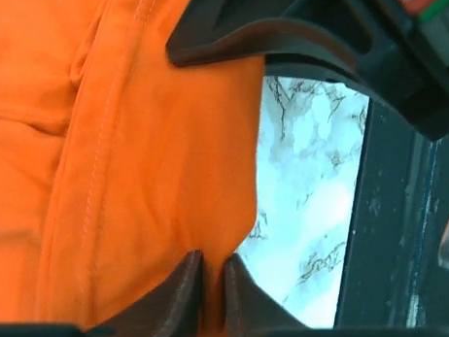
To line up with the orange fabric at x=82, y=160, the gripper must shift left.
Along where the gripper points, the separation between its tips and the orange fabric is 4 centimeters.
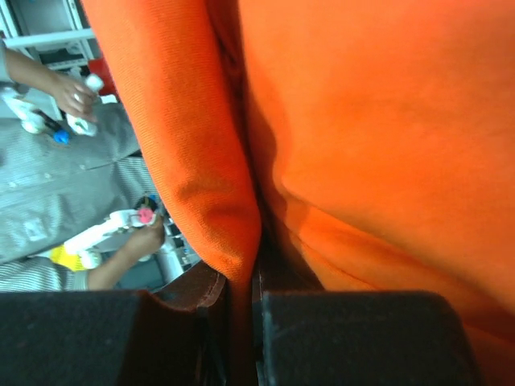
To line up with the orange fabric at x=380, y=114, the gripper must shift right.
